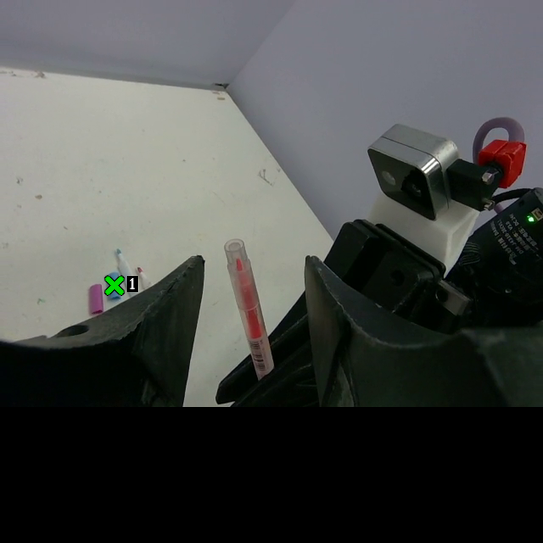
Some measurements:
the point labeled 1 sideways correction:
18 centimetres left
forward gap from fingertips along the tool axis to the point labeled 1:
10 centimetres
